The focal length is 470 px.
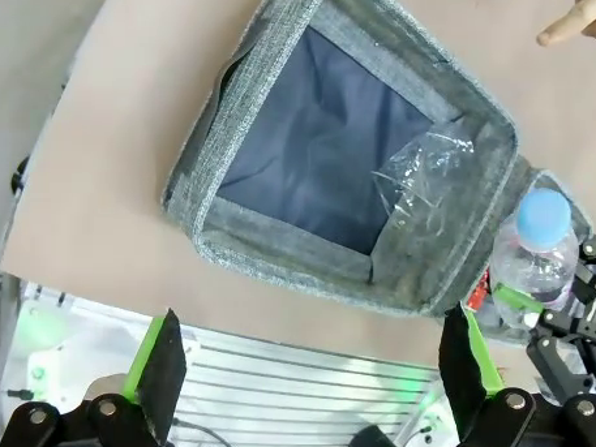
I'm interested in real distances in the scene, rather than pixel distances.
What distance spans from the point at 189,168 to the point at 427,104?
26.0cm

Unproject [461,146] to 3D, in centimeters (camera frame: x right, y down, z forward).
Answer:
(17.7, -8.2, 48.6)

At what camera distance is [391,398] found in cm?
92.5

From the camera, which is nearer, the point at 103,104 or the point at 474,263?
the point at 103,104

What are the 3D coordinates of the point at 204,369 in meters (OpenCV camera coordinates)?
(-0.133, 0.211, 0.647)

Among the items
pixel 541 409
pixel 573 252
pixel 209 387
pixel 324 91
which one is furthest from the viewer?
pixel 209 387

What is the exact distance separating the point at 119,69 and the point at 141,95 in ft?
0.09

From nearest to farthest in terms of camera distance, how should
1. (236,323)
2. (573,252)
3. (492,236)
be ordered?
(573,252), (236,323), (492,236)

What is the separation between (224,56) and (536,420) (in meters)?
0.33

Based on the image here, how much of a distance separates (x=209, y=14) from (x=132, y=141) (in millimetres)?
114

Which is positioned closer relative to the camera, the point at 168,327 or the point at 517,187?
the point at 168,327

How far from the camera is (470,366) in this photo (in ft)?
0.38

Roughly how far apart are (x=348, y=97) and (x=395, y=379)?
67.2cm

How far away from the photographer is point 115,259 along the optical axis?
0.37m

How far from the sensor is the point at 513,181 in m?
0.50

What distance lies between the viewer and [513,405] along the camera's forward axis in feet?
0.31

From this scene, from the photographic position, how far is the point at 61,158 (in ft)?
1.05

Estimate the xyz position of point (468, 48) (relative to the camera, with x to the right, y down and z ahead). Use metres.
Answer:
(0.191, -0.192, 0.476)

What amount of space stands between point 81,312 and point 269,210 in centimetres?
28.1

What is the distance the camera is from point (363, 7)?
0.34m

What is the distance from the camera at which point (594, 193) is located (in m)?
0.77

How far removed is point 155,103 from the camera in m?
0.34

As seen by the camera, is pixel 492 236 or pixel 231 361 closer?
pixel 492 236
